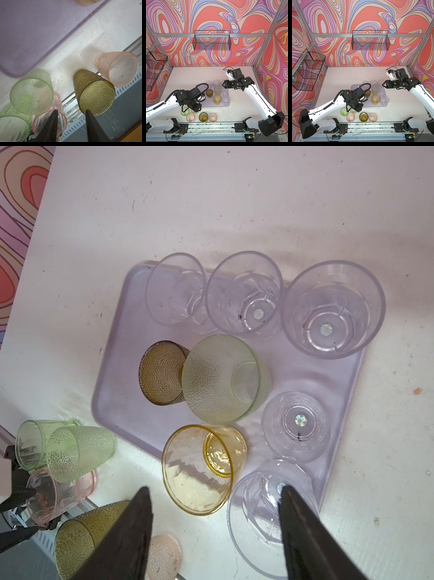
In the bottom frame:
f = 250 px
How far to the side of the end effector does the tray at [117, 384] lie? 15.7 centimetres left
